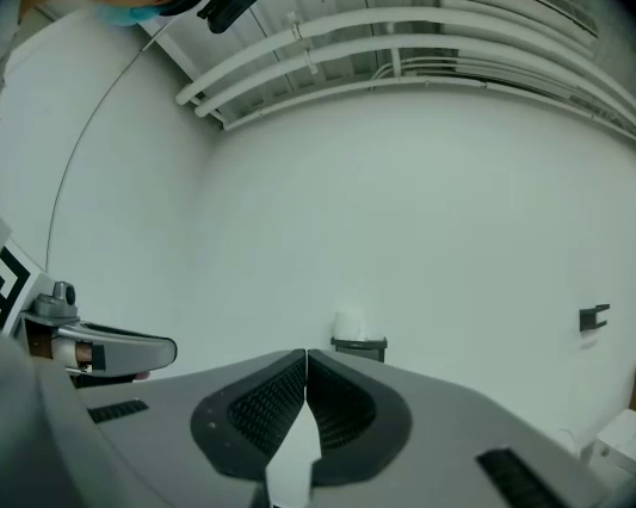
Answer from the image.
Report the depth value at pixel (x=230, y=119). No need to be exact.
It's about 49 in away.
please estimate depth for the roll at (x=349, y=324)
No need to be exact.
About 22 in from the camera.
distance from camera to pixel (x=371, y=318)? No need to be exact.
25 in or so.
